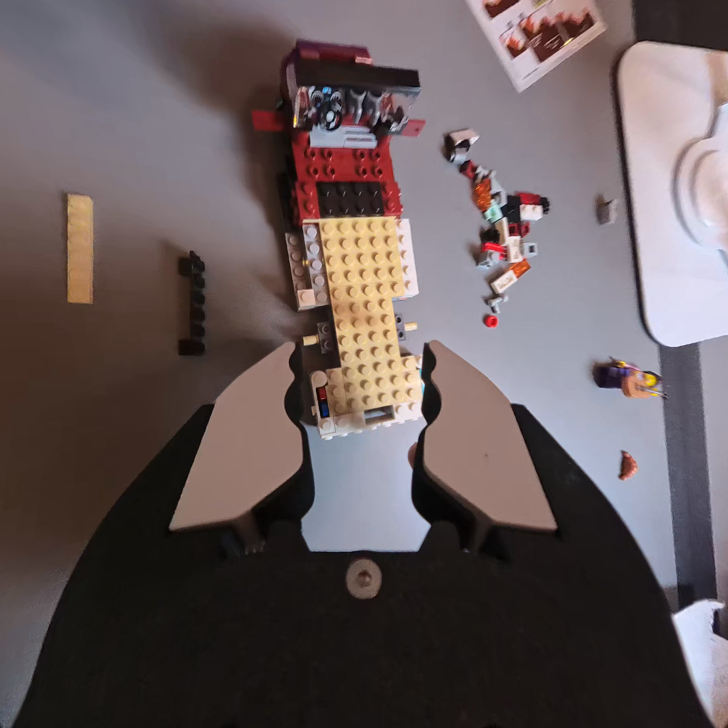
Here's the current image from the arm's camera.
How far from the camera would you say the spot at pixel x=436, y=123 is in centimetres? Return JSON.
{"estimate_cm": 18.8}
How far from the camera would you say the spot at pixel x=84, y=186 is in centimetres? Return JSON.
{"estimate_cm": 14.1}
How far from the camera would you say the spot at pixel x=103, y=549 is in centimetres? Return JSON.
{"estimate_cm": 5.7}
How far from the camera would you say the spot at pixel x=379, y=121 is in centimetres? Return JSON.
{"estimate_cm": 14.1}
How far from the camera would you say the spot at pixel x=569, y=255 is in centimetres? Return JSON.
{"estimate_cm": 21.6}
